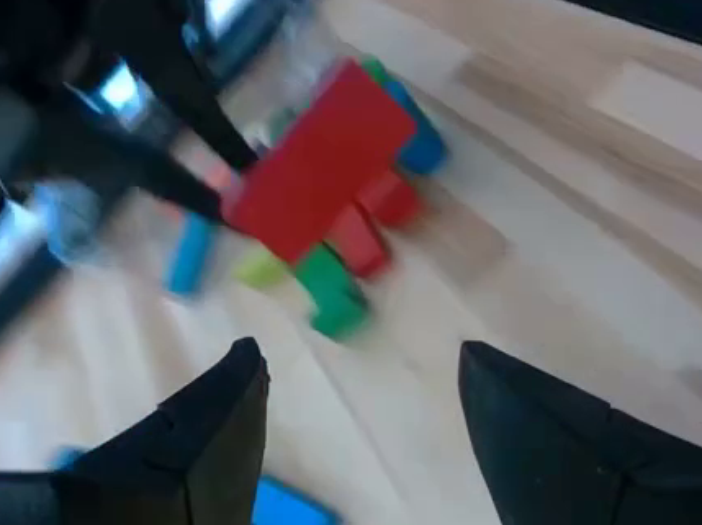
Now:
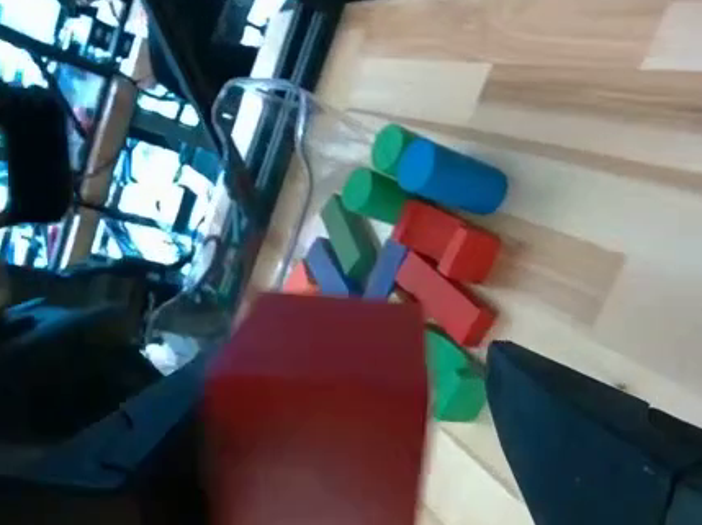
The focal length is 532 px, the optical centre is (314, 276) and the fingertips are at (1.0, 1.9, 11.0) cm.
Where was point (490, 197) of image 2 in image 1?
[427, 158]
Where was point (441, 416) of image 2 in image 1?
[312, 325]
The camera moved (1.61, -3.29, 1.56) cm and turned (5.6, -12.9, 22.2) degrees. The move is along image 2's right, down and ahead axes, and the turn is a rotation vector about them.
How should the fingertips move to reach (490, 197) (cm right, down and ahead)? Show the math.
Same point in image 1: (427, 158)
Lens distortion: small
With the camera's turn undone = (427, 158) rotated by (-5.6, 12.9, -22.2) degrees = (506, 146)
Disparity in y = 146 - 197 = -51 px
Pixels from centre = 146 - 276 = -130 px
Depth = (focal length · move down - pixels from centre · move ahead) / disparity = (532 · (-3.29) - (-130) · 1.56) / (-51) = (-1750.28 - (-202.8)) / (-51) = -1547.48 / (-51) = 30.3 cm
Right of the camera = (x - centre x) · depth / focal length = (490 - 314) · 30.3 / 532 = 10.0 cm
Down from the camera = (y - centre y) · depth / focal length = (197 - 276) · 30.3 / 532 = -4.5 cm
Offset = (right, down, depth) - fingertips = (10.0, -4.5, 30.3) - (1.0, 1.9, 11.0) = (9.0, -6.4, 19.3) cm
Between the fingers? no
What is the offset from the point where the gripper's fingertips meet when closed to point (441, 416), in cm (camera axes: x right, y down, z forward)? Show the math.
Same point in image 1: (312, 325)
Lens distortion: small
With the camera's turn undone = (312, 325) rotated by (-5.6, 12.9, -22.2) degrees = (462, 352)
Disparity in y = 352 - 416 = -64 px
Pixels from centre = 352 - 276 = 76 px
Depth = (focal length · move down - pixels from centre · move ahead) / disparity = (532 · (-3.29) - 76 · 1.56) / (-64) = (-1750.28 - 118.56) / (-64) = -1868.84 / (-64) = 29.2 cm
Right of the camera = (x - centre x) · depth / focal length = (441 - 314) · 29.2 / 532 = 7.0 cm
Down from the camera = (y - centre y) · depth / focal length = (416 - 276) · 29.2 / 532 = 7.7 cm
Offset = (right, down, depth) - fingertips = (7.0, 7.7, 29.2) - (1.0, 1.9, 11.0) = (6.0, 5.8, 18.2) cm
Between the fingers? no
